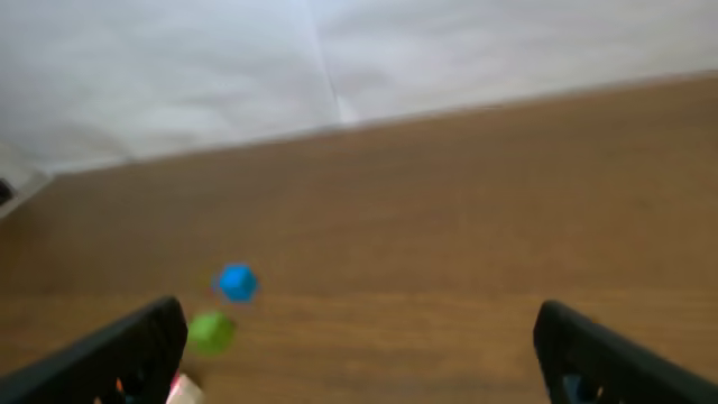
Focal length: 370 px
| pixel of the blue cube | (235,282) |
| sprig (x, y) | Sprig not visible |
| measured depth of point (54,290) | 19.5 inches |
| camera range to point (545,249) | 13.3 inches |
